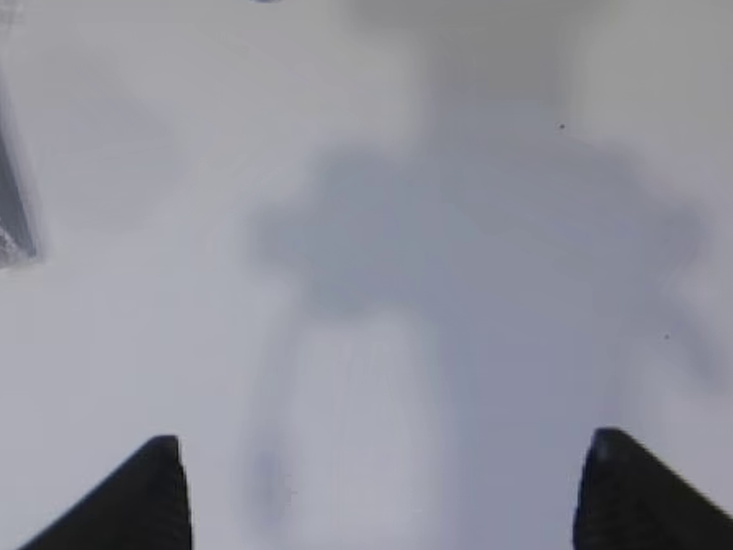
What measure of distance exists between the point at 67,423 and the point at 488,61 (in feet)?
0.688

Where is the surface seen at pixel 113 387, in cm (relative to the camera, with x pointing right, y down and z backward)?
(-9.5, 4.2, -30.5)

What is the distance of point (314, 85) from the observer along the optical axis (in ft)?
1.022

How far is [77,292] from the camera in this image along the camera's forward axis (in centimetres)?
30.9

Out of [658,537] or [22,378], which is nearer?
[658,537]

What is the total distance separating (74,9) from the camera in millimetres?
319

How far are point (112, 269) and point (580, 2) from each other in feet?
0.675

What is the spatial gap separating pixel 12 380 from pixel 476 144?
0.197m

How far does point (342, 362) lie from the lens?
0.301m

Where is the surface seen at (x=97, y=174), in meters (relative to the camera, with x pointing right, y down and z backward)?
(-0.103, -0.039, -0.313)

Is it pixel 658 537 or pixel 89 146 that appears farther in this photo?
pixel 89 146

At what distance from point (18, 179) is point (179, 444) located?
11.9cm

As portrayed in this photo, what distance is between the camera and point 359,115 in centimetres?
30.9

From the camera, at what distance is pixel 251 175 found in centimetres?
30.9

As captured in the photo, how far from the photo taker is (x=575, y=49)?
0.308 m

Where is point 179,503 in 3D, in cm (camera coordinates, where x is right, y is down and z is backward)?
(-2.6, 3.2, -11.2)

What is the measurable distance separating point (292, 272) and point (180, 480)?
0.637ft

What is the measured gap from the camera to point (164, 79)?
315 mm

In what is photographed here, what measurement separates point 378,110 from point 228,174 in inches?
2.47

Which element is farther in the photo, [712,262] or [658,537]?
[712,262]

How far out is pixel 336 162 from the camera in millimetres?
308
